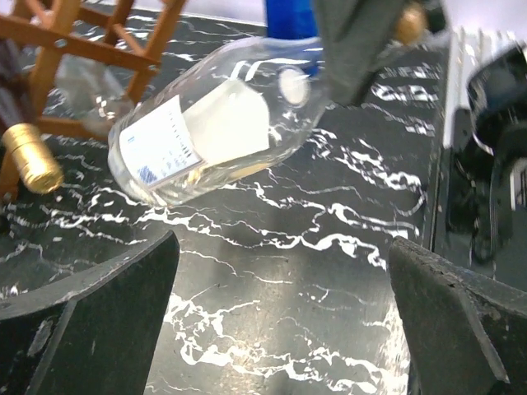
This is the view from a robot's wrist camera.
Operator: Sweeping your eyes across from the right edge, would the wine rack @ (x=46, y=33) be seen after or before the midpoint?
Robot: after
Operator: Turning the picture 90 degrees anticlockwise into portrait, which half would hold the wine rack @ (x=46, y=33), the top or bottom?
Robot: bottom
